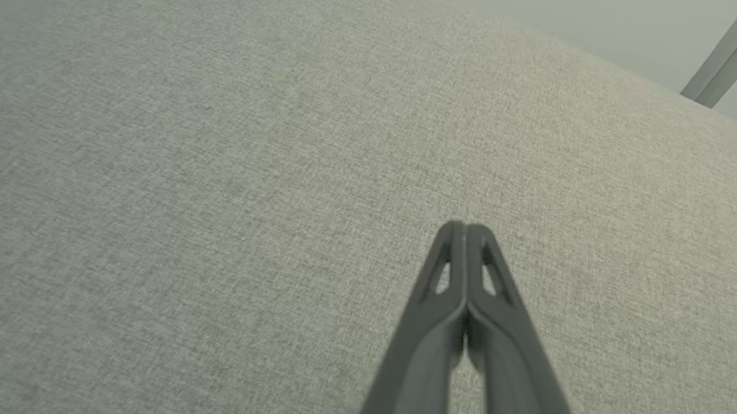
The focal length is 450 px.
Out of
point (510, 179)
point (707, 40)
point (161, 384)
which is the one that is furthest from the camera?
point (707, 40)

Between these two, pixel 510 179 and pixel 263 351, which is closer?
pixel 263 351

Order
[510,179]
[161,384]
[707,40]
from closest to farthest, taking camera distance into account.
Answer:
1. [161,384]
2. [510,179]
3. [707,40]

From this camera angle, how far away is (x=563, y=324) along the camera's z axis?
17.9cm

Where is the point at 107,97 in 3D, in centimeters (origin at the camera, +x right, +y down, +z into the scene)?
(-11.5, -4.9, 22.0)

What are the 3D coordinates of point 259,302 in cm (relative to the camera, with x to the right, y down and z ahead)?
(-3.8, 3.4, 16.9)

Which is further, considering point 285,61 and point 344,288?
point 285,61

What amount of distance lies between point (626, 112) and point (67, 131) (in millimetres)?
337

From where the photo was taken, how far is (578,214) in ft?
0.730

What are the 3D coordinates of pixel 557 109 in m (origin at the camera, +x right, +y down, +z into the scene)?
(0.129, -0.068, 0.289)

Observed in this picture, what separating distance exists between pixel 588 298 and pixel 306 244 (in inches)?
4.96

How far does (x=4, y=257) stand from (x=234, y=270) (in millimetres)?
72

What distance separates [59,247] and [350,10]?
0.764ft

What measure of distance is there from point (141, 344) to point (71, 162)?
0.084 meters

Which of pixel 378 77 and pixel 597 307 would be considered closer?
pixel 597 307

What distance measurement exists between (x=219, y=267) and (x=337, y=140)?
0.085m

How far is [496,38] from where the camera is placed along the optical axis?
34.5cm

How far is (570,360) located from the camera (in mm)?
169

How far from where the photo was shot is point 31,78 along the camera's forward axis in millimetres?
220

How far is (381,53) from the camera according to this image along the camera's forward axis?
289mm

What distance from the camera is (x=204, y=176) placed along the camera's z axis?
0.656ft

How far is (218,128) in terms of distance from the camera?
218 mm

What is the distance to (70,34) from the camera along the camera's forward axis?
245 mm
